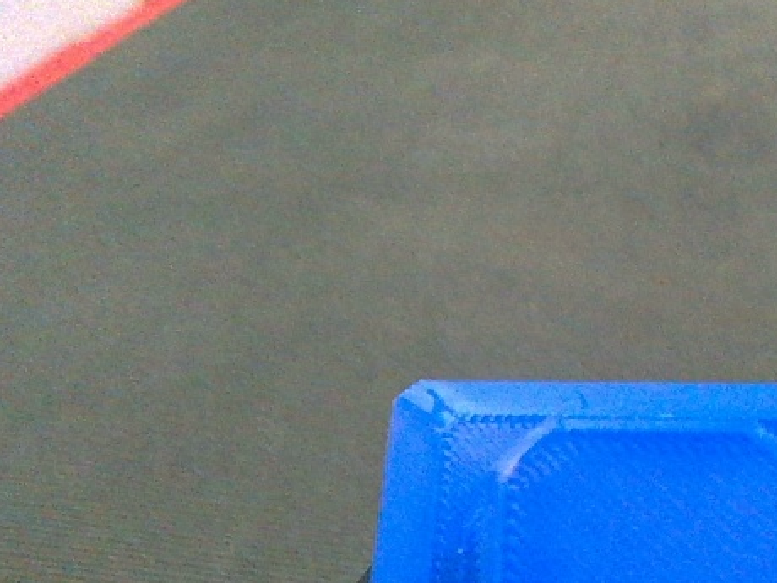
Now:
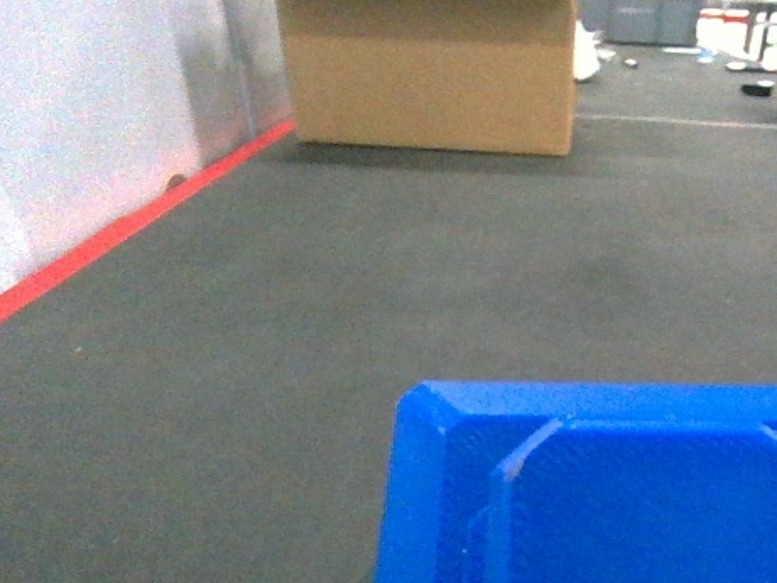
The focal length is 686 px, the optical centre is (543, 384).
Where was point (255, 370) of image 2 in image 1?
[157, 306]
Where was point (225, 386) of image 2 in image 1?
[105, 334]
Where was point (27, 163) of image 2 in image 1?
out of view
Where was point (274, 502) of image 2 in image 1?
out of view
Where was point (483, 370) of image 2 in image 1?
[504, 315]
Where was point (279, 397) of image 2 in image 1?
[176, 360]
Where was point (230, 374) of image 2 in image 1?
[120, 311]
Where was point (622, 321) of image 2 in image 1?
[747, 219]
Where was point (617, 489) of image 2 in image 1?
moved
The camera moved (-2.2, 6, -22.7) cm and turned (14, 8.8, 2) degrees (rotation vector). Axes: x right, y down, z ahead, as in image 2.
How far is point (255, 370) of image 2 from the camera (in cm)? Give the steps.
Same point in image 1: (157, 306)
Lens distortion: small
Corrected for the turn = (157, 306) rotated by (-14, -8.8, -2) degrees = (1, 493)
Shift in x = 1 − 255 = -254 px
Pixels from centre = 1 − 543 = -542 px
Depth = (focal length × move right − pixels from centre × move ahead) / shift = (686 × (-2.2) − (-542) × (-22.7)) / (-254) = (-1509.2 − 12303.4) / (-254) = -13812.6 / (-254) = 54.4 cm
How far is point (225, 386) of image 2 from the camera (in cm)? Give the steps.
Same point in image 1: (105, 334)
Lens distortion: small
Corrected for the turn = (105, 334) rotated by (-14, -8.8, -2) degrees = (-69, 527)
Shift in x = -69 − 225 = -294 px
Pixels from centre = -69 − 543 = -612 px
Depth = (focal length × move right − pixels from centre × move ahead) / shift = (686 × (-2.2) − (-612) × (-22.7)) / (-294) = (-1509.2 − 13892.4) / (-294) = -15401.6 / (-294) = 52.4 cm
